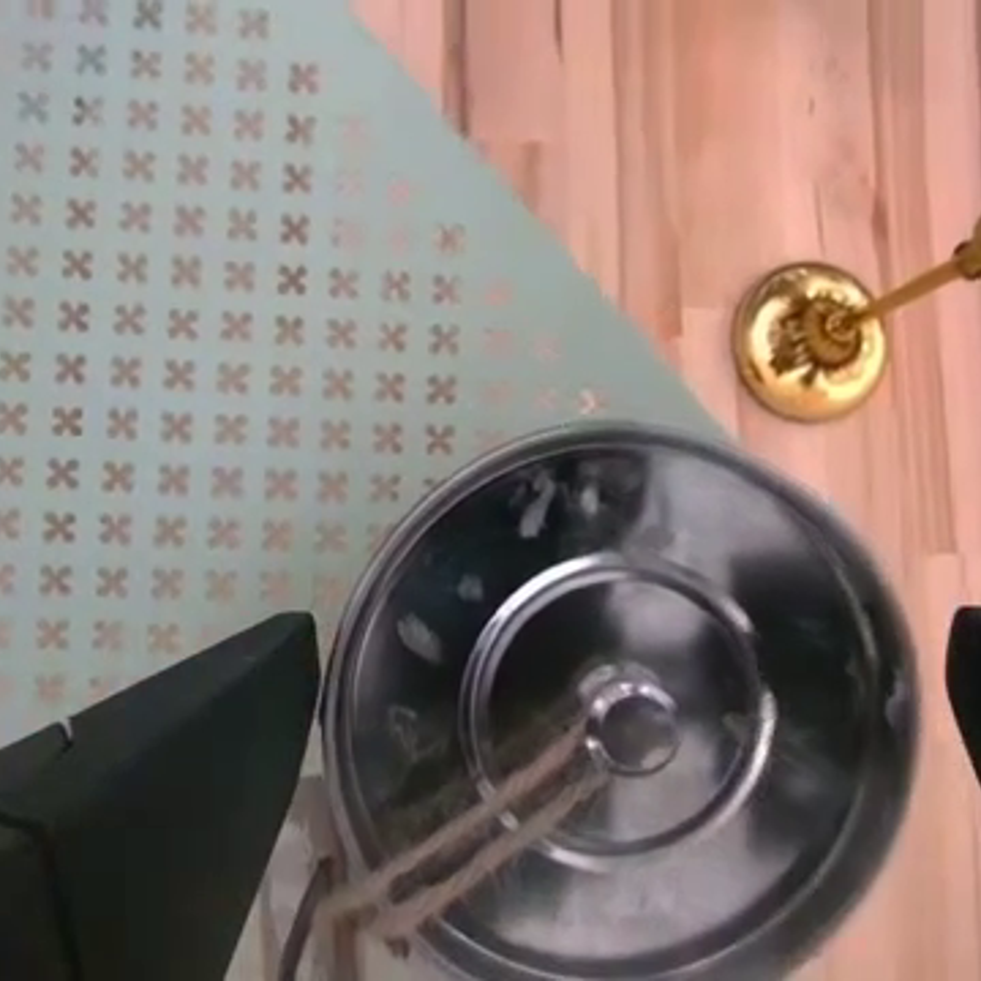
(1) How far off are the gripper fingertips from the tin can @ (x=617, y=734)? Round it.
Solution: Estimated at 1 centimeter.
